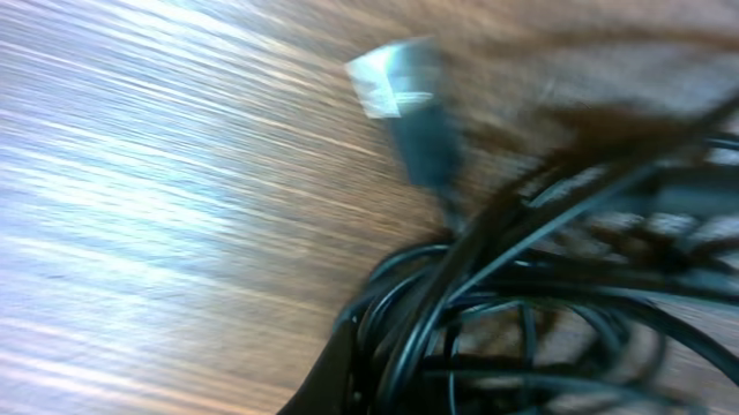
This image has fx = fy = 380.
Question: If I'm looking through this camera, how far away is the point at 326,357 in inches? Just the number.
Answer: 2.8

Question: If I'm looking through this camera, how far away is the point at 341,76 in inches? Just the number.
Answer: 3.1

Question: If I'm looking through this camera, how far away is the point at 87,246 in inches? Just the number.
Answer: 3.9

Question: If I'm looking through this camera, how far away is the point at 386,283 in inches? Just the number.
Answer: 3.9

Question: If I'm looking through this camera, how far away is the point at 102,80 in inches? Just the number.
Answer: 3.1

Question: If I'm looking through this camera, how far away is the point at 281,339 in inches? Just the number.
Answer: 4.5

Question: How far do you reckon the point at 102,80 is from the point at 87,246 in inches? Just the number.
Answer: 1.8

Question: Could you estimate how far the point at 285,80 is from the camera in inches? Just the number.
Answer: 3.1

